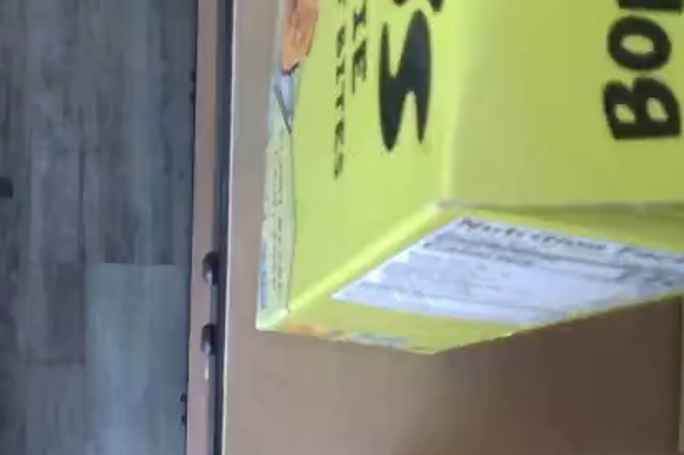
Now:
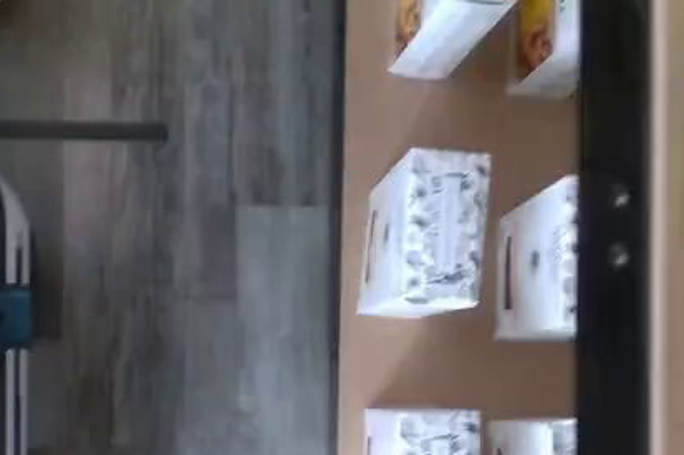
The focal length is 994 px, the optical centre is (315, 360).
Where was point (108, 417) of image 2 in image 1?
out of view
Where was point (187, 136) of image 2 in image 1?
[34, 191]
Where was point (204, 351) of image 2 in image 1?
[49, 419]
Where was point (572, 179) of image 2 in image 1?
hidden
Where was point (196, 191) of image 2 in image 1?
[43, 248]
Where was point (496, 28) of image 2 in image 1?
hidden
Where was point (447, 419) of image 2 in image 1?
out of view
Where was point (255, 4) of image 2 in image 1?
[109, 54]
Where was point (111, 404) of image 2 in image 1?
out of view
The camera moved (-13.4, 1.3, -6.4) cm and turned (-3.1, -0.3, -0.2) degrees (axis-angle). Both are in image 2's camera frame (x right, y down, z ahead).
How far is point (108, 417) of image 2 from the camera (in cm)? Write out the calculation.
Same point in image 1: out of view, so can't triangulate
Estimated depth ≈ 99.8 cm
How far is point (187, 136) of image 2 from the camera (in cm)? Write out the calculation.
Same point in image 1: (34, 191)
Lens distortion: small
Corrected for the turn = (34, 191) rotated by (3.1, 0.3, 0.2) degrees = (37, 134)
Disparity in x = 37 − 187 = -150 px
Pixels from centre = 37 − 315 = -278 px
Depth = (focal length × move right − pixels from centre × move ahead) ÷ disparity = (994 × (-13.4) − (-278) × (-6.4)) ÷ (-150) = (-13319.6 − 1779.2) ÷ (-150) = -15098.8 ÷ (-150) = 100.7 cm
